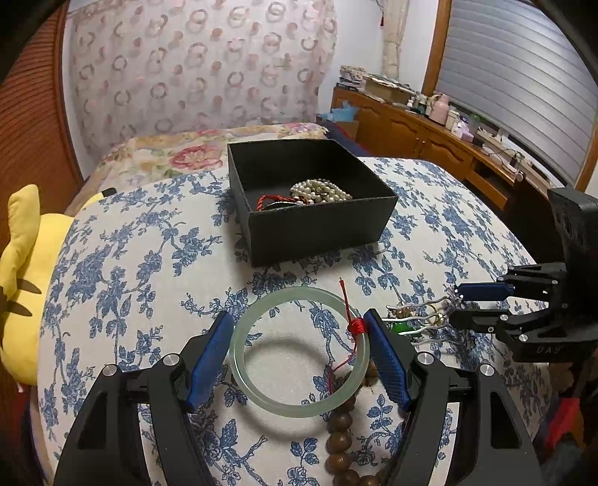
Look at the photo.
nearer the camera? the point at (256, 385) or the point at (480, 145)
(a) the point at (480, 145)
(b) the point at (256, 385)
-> (b)
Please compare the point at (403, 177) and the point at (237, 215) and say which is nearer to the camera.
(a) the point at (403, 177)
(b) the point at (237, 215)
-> (b)
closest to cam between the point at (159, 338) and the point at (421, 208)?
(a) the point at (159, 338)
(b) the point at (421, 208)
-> (a)
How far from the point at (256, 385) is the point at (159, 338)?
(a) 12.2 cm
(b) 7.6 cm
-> (b)
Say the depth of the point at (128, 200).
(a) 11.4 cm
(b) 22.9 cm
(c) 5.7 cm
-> (b)
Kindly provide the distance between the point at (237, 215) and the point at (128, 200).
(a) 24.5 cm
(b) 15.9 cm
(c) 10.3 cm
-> (b)
